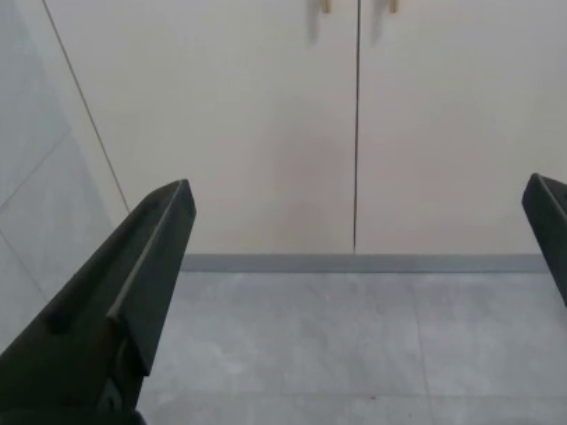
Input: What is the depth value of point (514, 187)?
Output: From the lens, point (514, 187) is about 742 millimetres away.
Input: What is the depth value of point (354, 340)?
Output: From the lens, point (354, 340) is about 886 millimetres away.
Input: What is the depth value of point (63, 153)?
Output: From the lens, point (63, 153) is about 720 millimetres away.
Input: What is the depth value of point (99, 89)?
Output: From the lens, point (99, 89) is about 693 millimetres away.
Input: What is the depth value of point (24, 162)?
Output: From the lens, point (24, 162) is about 633 millimetres away.
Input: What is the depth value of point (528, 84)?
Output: From the lens, point (528, 84) is about 615 millimetres away.
